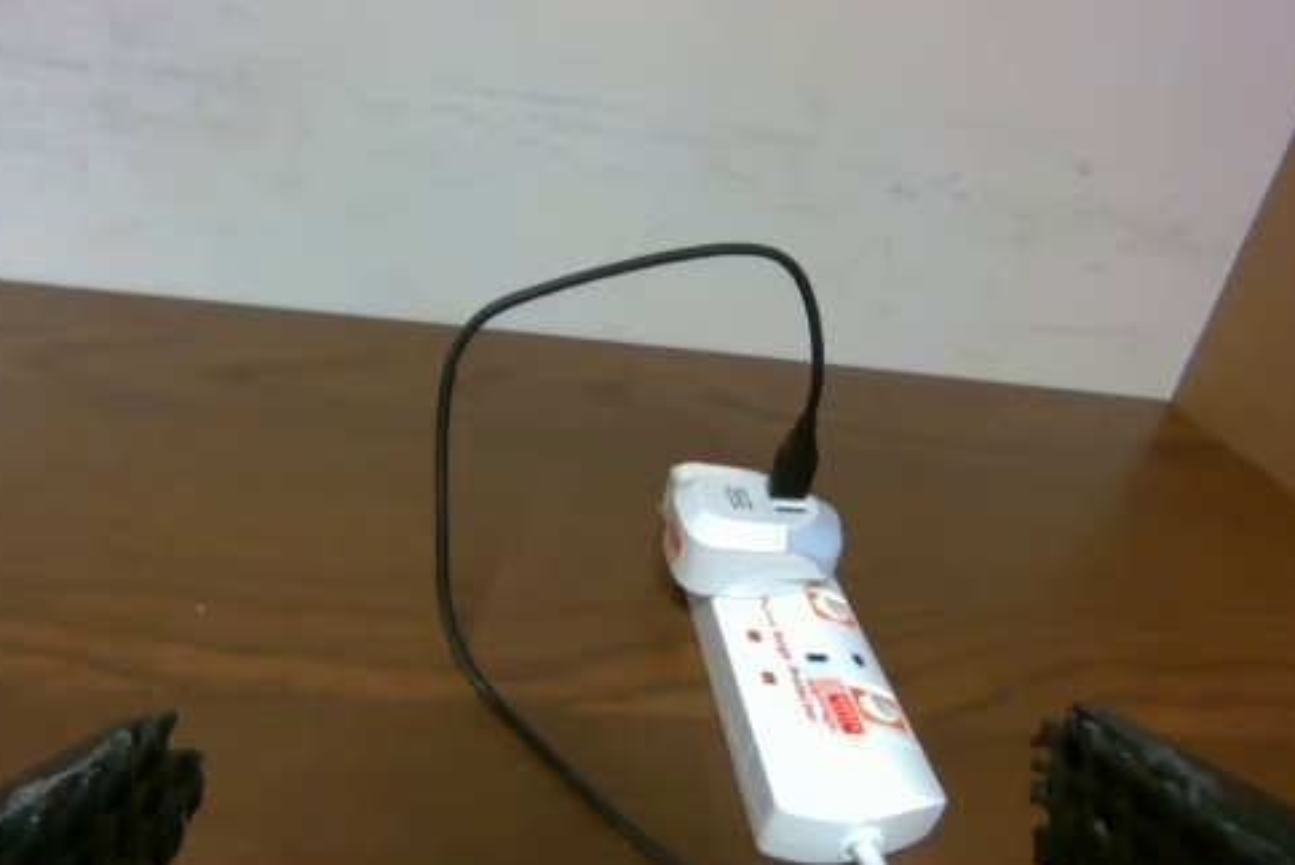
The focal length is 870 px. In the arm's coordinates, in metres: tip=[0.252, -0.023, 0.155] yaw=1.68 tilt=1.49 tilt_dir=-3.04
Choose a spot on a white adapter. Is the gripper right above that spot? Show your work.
White adapter: at (747, 544)
Going straight down, the gripper lands: below the image
Error right in the image ~ 0.074 m
Error up in the image ~ 0.230 m
Image right, in the arm's axes = (cos(yaw), sin(yaw)) = (cos(1.68), sin(1.68)) = (-0.109, 0.994)
Image up, in the arm's axes = (-sin(yaw), cos(yaw)) = (-0.994, -0.109)
Move = error right * image right + error up * image up = 0.074 * (-0.109, 0.994) + 0.230 * (-0.994, -0.109) = (-0.237, 0.048) m
New position = tip + move = (0.252, -0.023) + (-0.237, 0.048) = (0.015, 0.025) m
Length of the move = sqrt((-0.237)**2 + 0.048**2) = 0.242 m
Lined up (within 0.02 m)? 0.242 >= 0.02, so no
